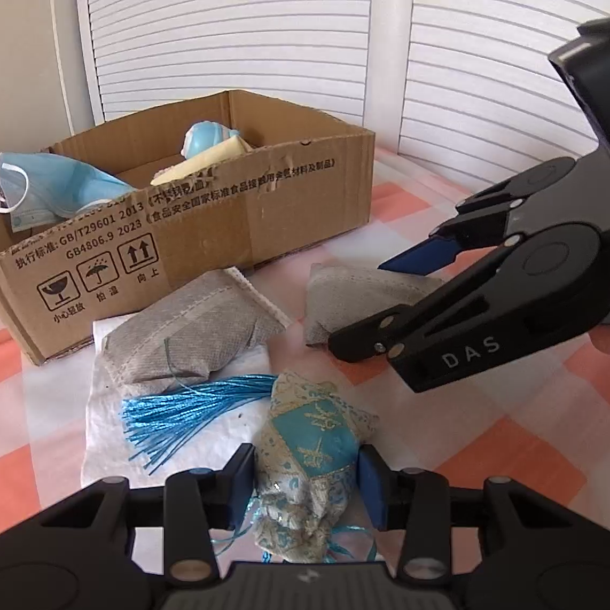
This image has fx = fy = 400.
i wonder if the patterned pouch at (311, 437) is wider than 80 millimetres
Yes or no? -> no
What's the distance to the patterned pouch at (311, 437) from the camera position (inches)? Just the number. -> 5.6
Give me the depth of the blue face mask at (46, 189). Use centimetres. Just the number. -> 23.7
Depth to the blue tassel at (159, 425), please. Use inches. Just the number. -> 6.8
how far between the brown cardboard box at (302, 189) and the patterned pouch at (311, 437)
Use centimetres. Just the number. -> 16.1
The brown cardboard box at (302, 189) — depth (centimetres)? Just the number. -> 23.1
